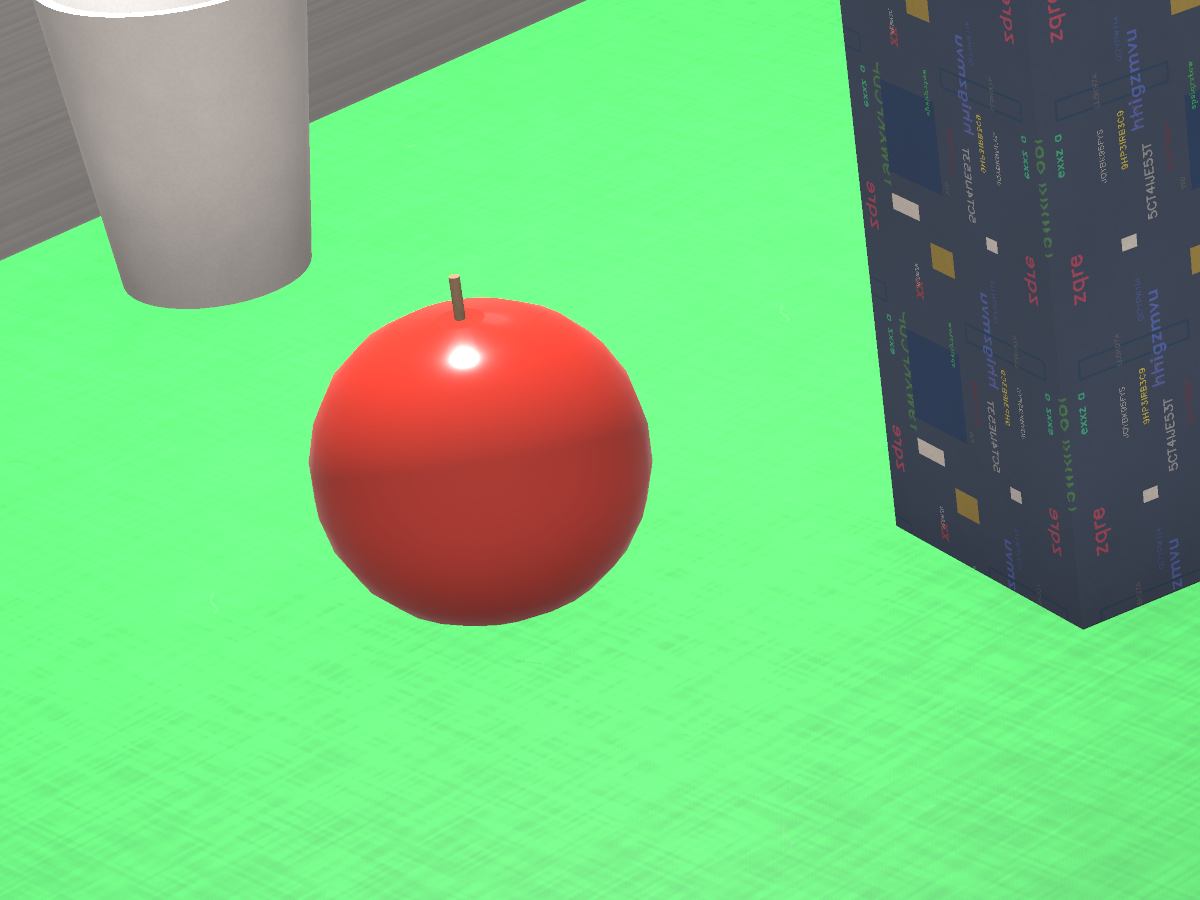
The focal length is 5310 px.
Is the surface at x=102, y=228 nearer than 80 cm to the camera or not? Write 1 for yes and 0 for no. 0
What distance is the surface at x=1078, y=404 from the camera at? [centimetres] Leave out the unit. 112.7
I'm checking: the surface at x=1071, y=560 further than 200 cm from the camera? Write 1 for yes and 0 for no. 0
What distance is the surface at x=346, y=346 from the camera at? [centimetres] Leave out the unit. 133.4
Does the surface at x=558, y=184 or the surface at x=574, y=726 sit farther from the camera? surface at x=558, y=184
